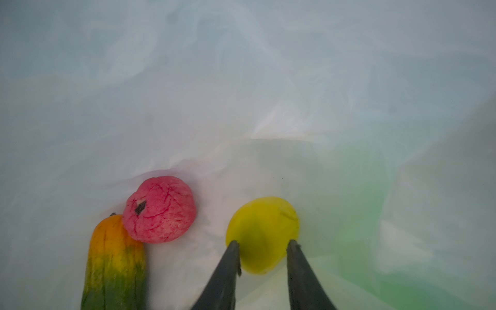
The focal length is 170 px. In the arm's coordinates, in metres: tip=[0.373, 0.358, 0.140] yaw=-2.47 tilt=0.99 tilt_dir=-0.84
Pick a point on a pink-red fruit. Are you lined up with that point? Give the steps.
Pink-red fruit: at (160, 209)
Where the gripper would land if lowered straight down: (261, 249)
Offset right in the image ≈ -0.106 m
Offset up in the image ≈ 0.034 m
Image right, in the arm's axes = (cos(yaw), sin(yaw)) = (cos(-2.47), sin(-2.47)) = (-0.783, -0.622)
Image up, in the arm's axes = (-sin(yaw), cos(yaw)) = (0.622, -0.783)
Move = offset right × image right + offset up × image up = -0.106 × (-0.783, -0.622) + 0.034 × (0.622, -0.783) = (0.104, 0.039) m
Goal = tip + move = (0.373, 0.358) + (0.104, 0.039) = (0.477, 0.397) m
Length of the move = √(0.104² + 0.039²) = 0.111 m
Lined up (within 0.02 m)? 0.111 ≥ 0.02, so no
